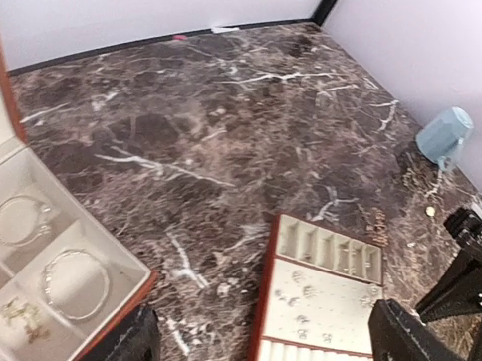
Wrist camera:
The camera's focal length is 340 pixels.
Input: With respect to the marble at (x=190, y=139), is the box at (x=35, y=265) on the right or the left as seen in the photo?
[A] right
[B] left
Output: B
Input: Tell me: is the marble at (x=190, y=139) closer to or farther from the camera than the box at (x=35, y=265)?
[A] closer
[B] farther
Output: B
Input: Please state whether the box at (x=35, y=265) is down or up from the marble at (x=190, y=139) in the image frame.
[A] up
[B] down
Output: B
